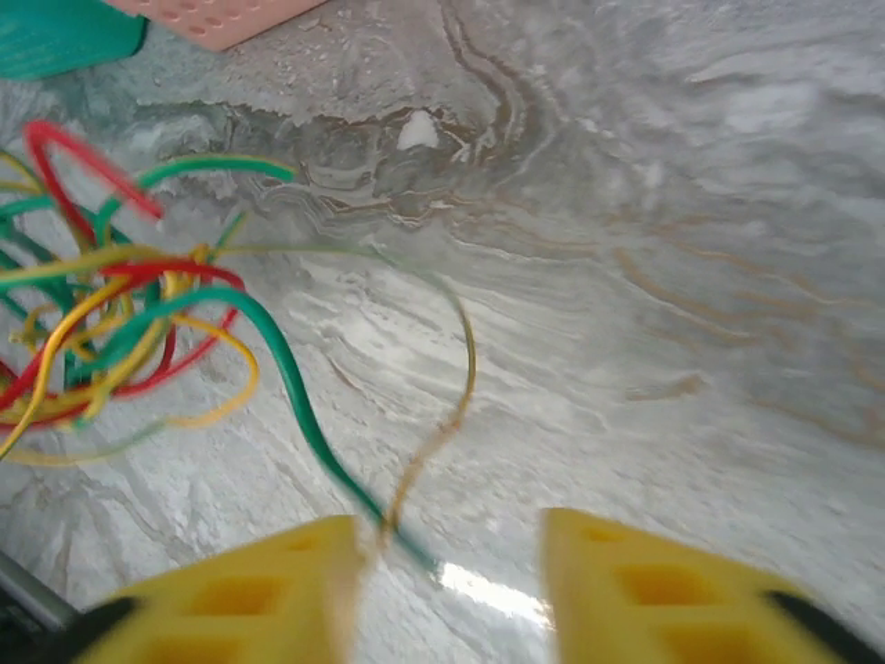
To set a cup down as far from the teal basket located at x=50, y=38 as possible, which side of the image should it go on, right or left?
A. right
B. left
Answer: A
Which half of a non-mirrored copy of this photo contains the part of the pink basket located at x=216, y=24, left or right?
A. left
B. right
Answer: A
